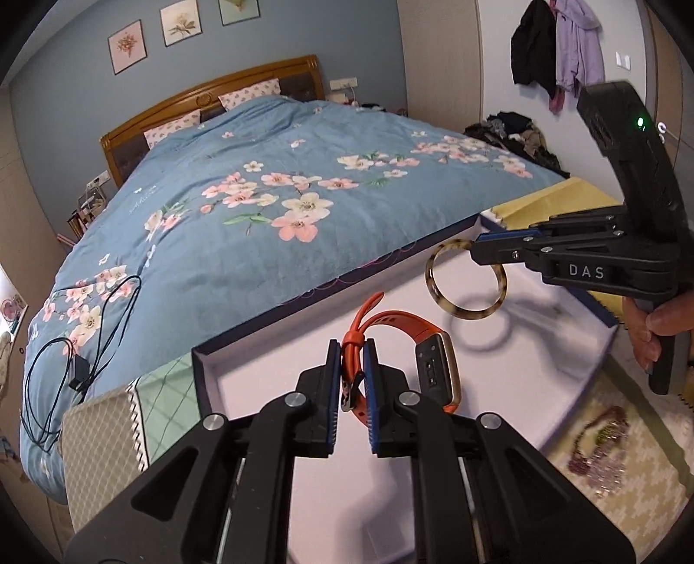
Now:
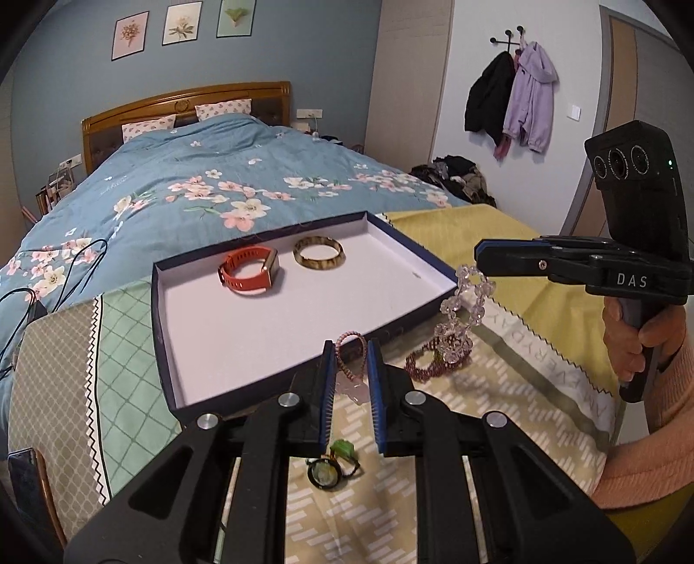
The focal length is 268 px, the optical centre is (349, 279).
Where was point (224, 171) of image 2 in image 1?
[265, 161]
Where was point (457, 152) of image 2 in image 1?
[510, 108]
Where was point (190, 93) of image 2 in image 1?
[210, 85]
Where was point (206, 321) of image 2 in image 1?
hidden
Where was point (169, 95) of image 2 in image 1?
[187, 92]
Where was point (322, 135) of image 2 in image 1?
[362, 103]
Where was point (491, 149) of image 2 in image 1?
[545, 102]
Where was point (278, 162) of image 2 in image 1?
[325, 140]
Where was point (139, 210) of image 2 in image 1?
[171, 229]
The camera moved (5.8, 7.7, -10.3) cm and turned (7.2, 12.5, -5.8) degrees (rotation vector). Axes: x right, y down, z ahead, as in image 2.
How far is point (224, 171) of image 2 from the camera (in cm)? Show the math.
In image 1: (265, 161)
Lens distortion: too large to triangulate
Depth by eye ≈ 81.6 cm
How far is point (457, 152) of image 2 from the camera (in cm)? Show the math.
In image 1: (510, 108)
Lens distortion: too large to triangulate
Depth by eye ≈ 173.1 cm
